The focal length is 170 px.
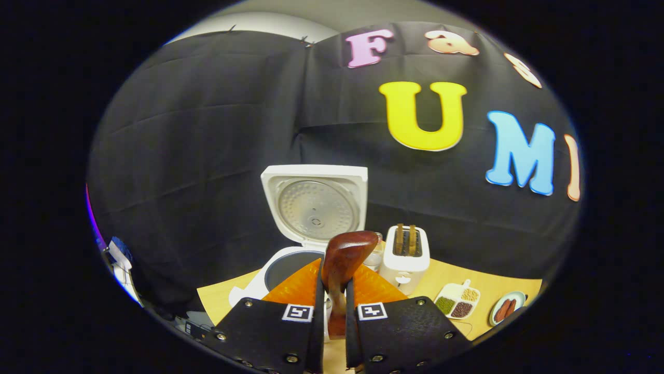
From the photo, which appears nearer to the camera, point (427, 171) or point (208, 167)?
point (427, 171)

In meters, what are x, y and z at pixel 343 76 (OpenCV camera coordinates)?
(0.046, -0.614, 0.615)

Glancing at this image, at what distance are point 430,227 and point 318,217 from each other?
0.476 meters

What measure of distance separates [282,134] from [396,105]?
2.128 ft

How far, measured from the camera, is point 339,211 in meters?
0.355

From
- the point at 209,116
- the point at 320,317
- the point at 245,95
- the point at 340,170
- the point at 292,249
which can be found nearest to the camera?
the point at 320,317

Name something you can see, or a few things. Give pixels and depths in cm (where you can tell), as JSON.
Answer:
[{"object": "spoon", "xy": [344, 254], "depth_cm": 8.5}, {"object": "small plate", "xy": [506, 306]}, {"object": "white toaster", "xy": [404, 254], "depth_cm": 37.0}]

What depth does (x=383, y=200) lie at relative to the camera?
2.235ft

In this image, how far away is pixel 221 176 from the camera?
2.472 ft

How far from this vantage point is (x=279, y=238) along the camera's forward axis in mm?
1132

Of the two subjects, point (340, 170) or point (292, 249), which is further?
point (292, 249)

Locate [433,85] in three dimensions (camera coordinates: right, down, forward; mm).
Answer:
(365, -434, 406)

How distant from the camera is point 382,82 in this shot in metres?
0.524

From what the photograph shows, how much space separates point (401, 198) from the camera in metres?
0.630

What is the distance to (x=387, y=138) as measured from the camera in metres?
0.602

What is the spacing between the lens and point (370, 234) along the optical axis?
3.67 inches

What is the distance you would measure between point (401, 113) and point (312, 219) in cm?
52.6

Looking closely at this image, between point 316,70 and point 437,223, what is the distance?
1.035 m
